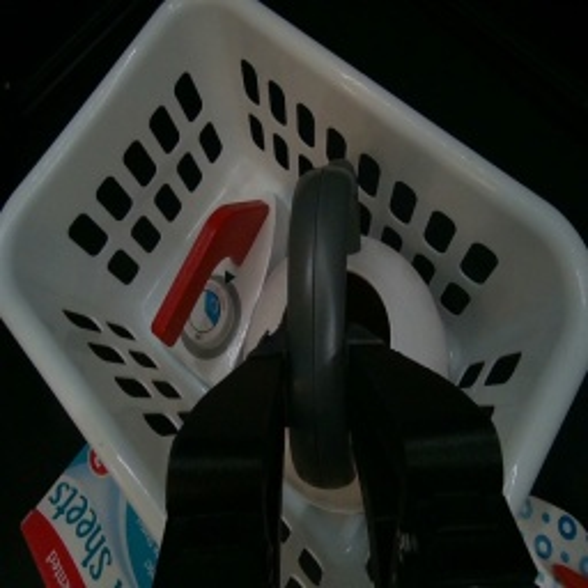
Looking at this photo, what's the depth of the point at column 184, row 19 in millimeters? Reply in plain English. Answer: Somewhere near 224mm.
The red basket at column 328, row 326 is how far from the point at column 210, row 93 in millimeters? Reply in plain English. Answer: I'd need a view that shows the red basket, and this one doesn't.
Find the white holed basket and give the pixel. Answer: column 138, row 196
